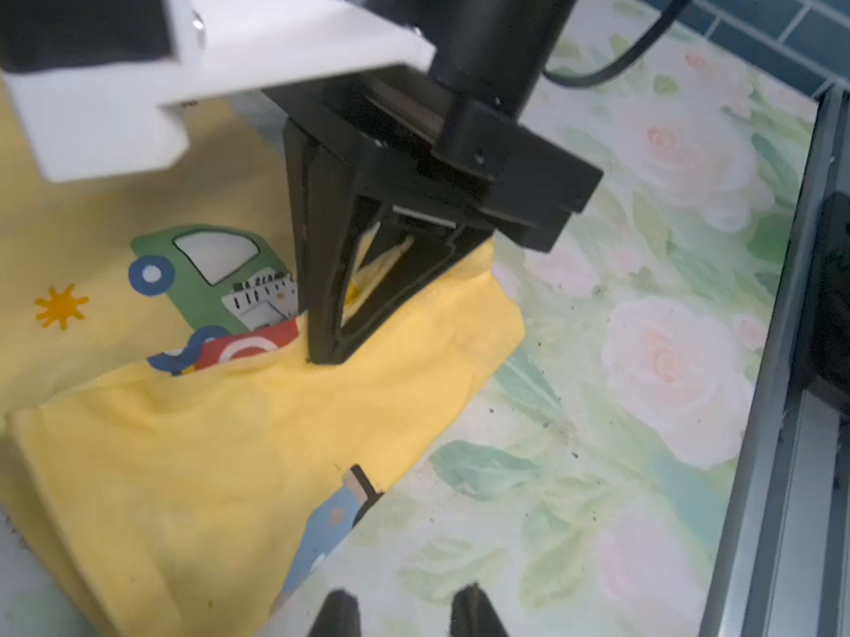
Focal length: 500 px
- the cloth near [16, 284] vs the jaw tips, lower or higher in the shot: higher
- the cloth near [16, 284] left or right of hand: left
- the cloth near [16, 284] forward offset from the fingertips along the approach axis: 4.7 inches
